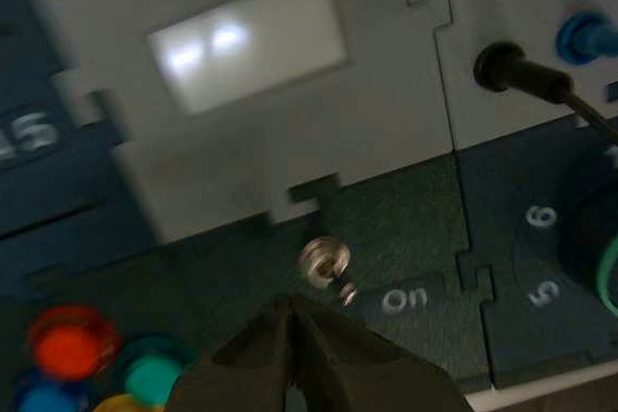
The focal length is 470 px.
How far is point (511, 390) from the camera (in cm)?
19.3
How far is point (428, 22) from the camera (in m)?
0.13
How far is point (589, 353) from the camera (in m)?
0.18
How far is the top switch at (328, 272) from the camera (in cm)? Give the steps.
Physical size ~ 1.8 cm
Endpoints: (319, 288), (346, 245)
Size in the image = sqrt((346 - 319)**2 + (288 - 245)**2) = 51 px
Depth = focal length * physical size / size in the image = 470 * 1.8 / 51 = 16.6 cm
